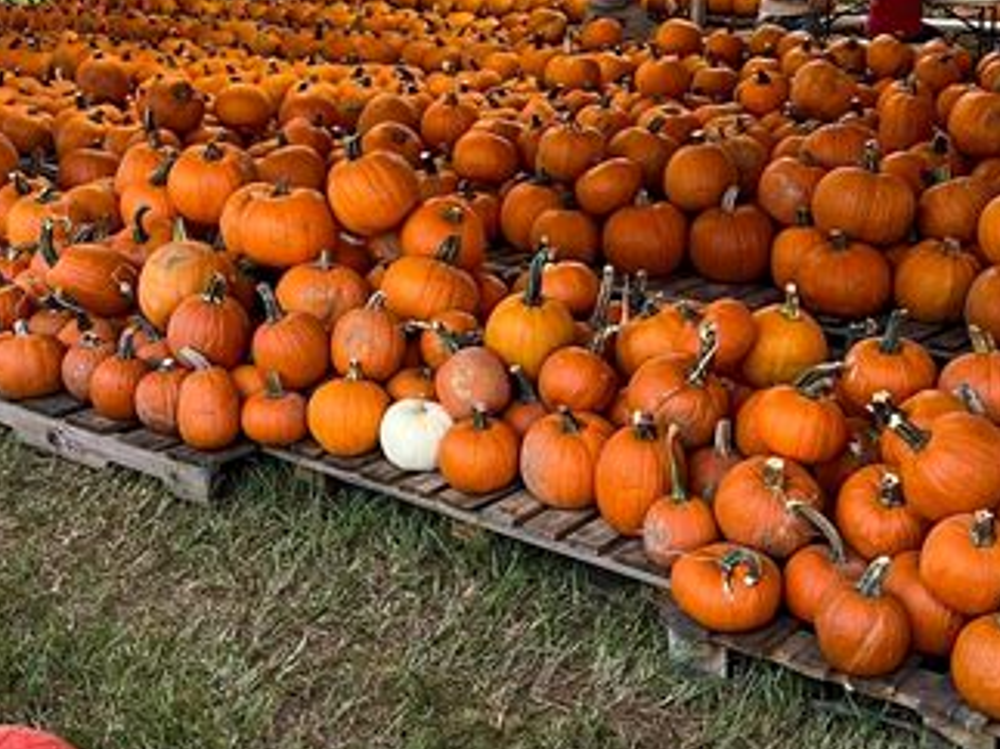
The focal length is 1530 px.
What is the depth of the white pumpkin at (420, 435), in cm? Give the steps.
Edges: (415, 398), (415, 472)
True span ≈ 21.7 cm
Span in the image = 472 − 398 = 74 px
Depth = focal length × true span / span in the image = 1530 × 21.7 / 74 = 448.7 cm
